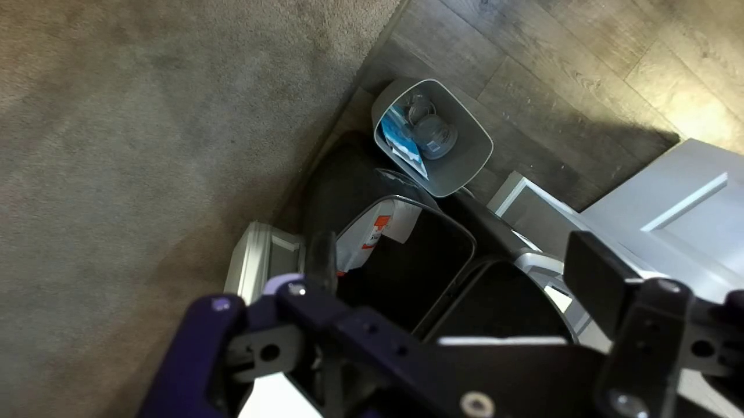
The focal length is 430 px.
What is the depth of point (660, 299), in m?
0.112
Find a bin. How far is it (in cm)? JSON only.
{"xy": [453, 170], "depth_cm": 113.0}
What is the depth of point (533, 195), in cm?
131.5
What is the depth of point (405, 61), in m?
1.205
